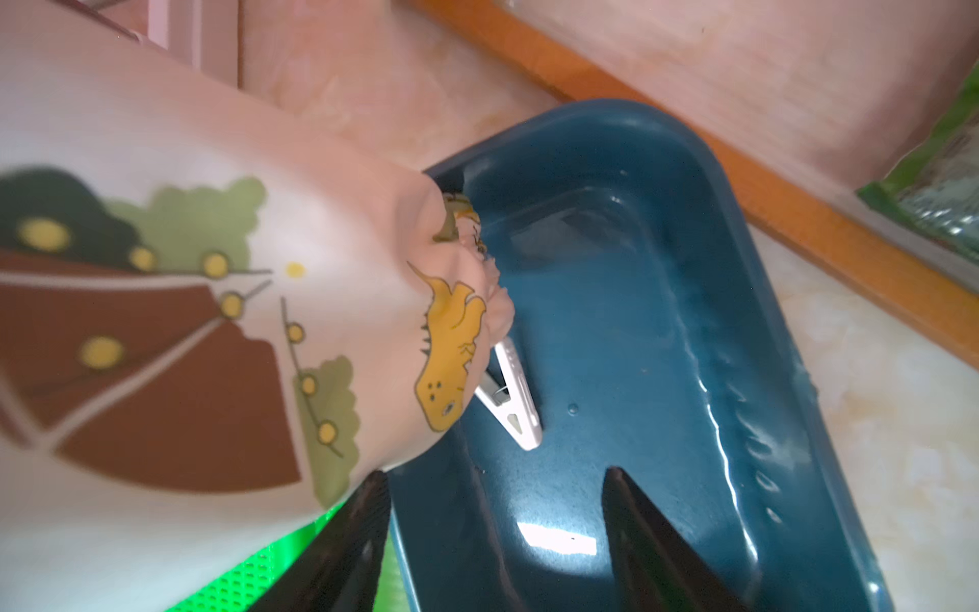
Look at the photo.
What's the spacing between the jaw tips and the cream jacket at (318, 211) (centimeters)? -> About 8.0 cm straight-line.
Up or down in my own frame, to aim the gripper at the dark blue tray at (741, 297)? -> The gripper should go up.
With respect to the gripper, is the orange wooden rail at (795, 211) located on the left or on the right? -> Right, as far as I can tell.
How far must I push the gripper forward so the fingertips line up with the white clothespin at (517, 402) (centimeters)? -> 7.9 cm along the approach axis.
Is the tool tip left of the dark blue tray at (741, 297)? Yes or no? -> yes
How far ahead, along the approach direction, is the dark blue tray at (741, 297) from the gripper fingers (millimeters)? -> 53 mm from the fingertips.
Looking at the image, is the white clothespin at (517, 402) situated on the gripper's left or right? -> Right, that's it.
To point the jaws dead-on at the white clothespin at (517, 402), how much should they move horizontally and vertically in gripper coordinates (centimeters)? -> It's 1.2 cm right and 4.3 cm down.
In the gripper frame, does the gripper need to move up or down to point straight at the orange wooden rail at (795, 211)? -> Move up.
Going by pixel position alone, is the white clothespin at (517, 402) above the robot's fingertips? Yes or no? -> Yes.
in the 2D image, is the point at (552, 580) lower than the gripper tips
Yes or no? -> Yes.
